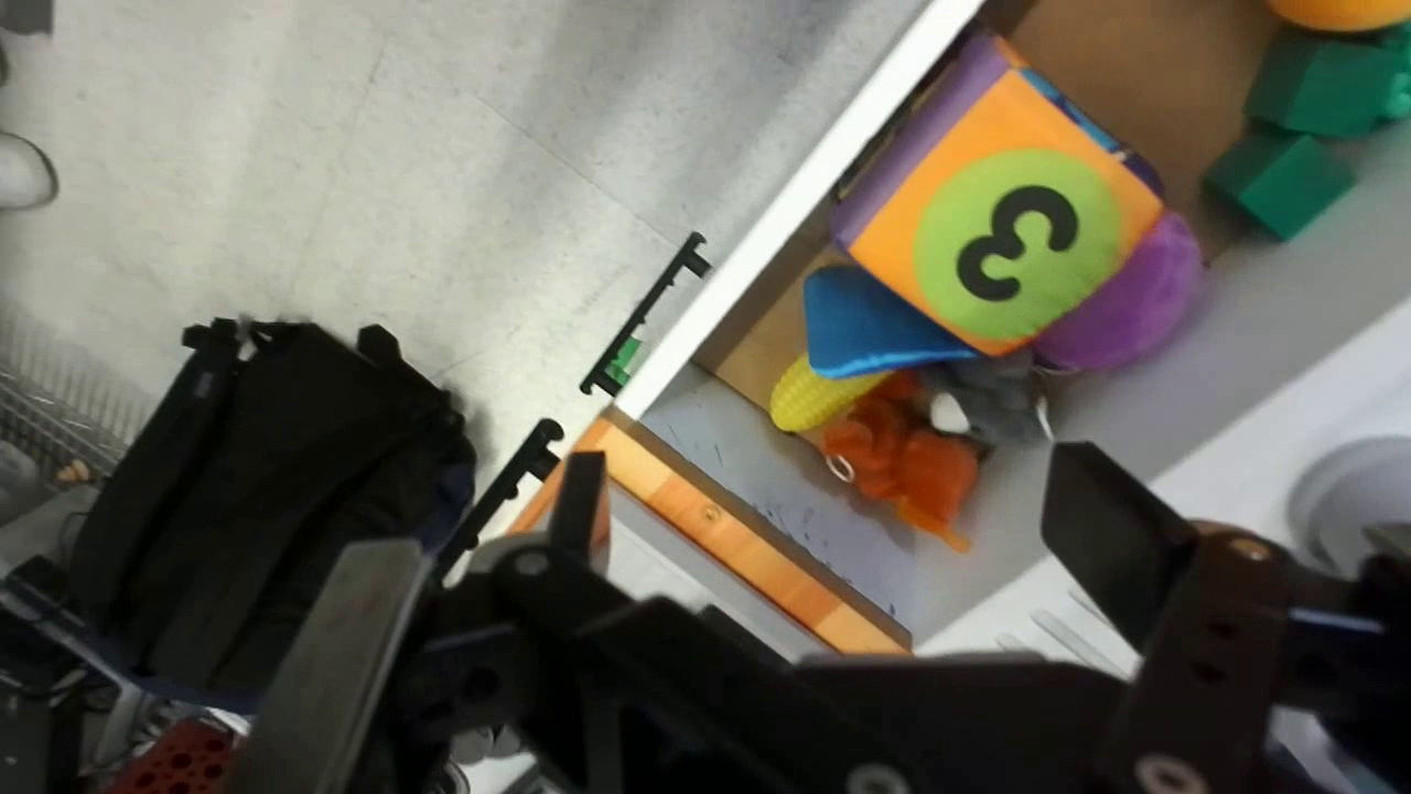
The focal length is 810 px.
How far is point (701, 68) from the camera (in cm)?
80.1
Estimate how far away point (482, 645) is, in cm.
11.1
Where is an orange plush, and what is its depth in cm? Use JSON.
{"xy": [915, 464], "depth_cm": 35.4}
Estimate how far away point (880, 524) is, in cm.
39.0
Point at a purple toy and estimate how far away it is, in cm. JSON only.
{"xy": [1141, 293], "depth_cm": 29.8}
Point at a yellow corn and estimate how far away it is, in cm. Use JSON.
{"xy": [816, 396], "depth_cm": 36.8}
